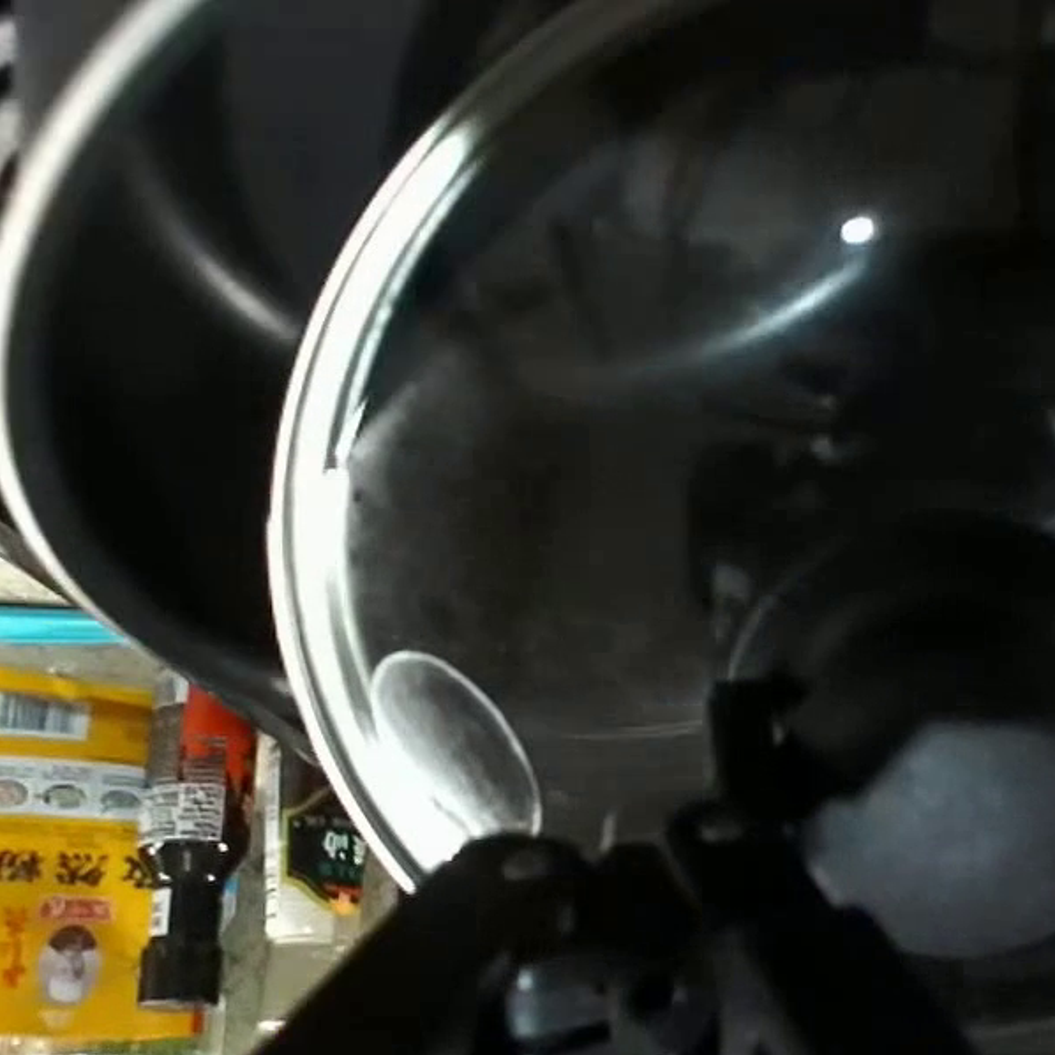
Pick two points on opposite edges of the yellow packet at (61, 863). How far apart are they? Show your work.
Physical size ≈ 16.7 cm
Edge pixels: (53, 1037), (70, 679)
Size in the image = √((70 − 53)² + (1037 − 679)²) = 358 px
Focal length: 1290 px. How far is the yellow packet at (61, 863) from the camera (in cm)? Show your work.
Distance = focal length × physical size ÷ size in the image = 1290 × 16.7 ÷ 358 = 60.2 cm
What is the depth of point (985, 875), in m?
0.143
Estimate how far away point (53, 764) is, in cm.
61.4
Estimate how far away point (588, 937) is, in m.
0.116
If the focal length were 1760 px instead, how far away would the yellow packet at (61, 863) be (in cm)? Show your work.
Distance = focal length × physical size ÷ size in the image = 1760 × 16.7 ÷ 358 = 82.1 cm
